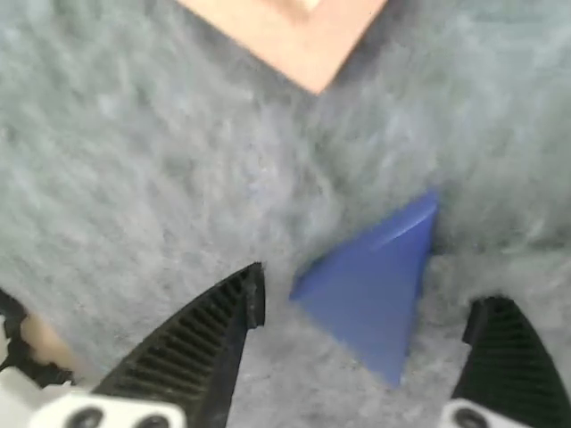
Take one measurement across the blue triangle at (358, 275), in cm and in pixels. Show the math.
True span ≈ 3.2 cm
Endpoints: (312, 264), (420, 290)
Apparent span = √((420 − 312)² + (290 − 264)²) = 111 px
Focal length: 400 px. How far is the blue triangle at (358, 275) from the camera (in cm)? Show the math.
Distance from the camera = focal length × true span ÷ apparent span = 400 × 3.2 ÷ 111 = 11.5 cm
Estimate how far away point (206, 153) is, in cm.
11.1
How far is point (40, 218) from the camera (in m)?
0.135
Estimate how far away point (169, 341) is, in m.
0.092
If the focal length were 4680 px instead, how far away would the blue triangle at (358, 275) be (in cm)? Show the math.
Distance from the camera = focal length × true span ÷ apparent span = 4680 × 3.2 ÷ 111 = 134.9 cm
